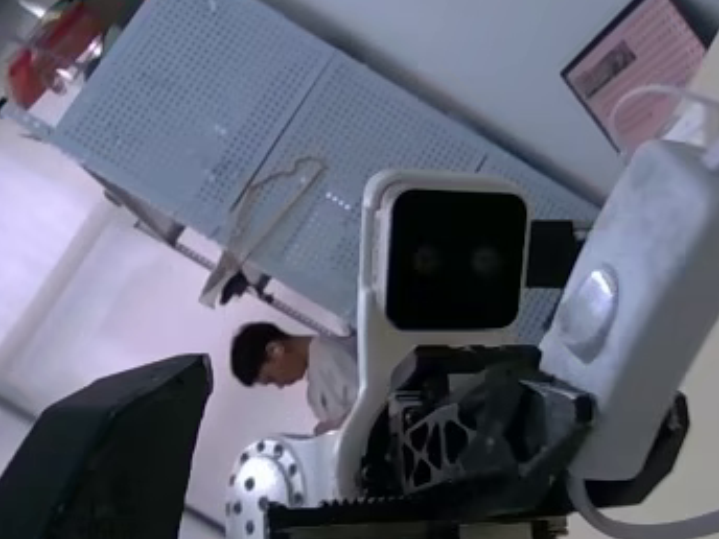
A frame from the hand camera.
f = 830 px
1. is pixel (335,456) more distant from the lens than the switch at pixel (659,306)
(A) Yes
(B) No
(A) Yes
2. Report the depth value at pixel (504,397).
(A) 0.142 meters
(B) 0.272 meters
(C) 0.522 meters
(A) 0.142 meters
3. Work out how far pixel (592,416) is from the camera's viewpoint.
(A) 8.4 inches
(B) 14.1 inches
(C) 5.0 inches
(C) 5.0 inches
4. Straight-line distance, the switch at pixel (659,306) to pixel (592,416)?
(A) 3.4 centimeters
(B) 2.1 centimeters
(B) 2.1 centimeters
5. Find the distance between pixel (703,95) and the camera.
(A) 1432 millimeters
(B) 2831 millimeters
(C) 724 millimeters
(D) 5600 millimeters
(C) 724 millimeters
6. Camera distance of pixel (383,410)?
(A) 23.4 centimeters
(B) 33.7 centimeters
(A) 23.4 centimeters
